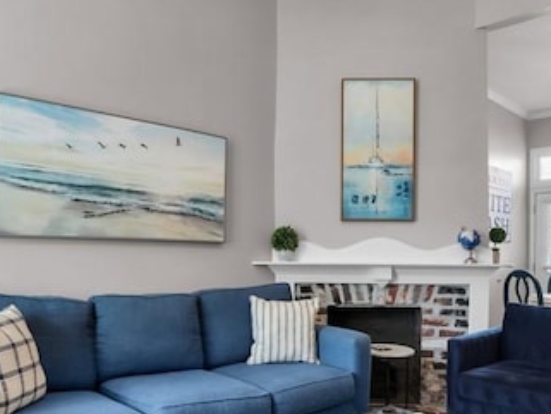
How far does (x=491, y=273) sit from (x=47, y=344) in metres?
2.91

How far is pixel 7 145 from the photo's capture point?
2753 mm

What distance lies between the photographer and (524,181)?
6928 mm

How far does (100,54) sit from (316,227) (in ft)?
5.95

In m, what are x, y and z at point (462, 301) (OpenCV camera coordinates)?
(1.35, 0.68, 3.85)

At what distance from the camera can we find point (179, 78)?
3.51m

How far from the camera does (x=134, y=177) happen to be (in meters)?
3.20

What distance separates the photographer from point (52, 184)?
2.88 metres

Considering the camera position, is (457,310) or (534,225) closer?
(457,310)

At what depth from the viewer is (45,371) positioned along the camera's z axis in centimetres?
240

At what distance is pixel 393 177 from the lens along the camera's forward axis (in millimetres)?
3981

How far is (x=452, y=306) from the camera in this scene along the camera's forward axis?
3869mm

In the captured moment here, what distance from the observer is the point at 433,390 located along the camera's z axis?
3.83m

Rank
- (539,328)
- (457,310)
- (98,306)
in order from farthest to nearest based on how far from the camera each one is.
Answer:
(457,310) → (539,328) → (98,306)

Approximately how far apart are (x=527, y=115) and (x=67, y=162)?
235 inches

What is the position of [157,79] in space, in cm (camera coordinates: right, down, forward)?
(-71, -75, 340)

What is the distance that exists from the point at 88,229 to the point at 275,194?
4.81 ft

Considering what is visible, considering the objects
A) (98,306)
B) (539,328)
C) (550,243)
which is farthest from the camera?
(550,243)

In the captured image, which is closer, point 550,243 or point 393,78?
point 393,78

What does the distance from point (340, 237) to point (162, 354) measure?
1.68m

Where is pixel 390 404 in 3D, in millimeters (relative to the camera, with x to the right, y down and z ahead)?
(811, 1391, 3700)

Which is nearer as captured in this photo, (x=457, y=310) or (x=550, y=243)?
(x=457, y=310)

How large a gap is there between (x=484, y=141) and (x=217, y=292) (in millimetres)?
2228
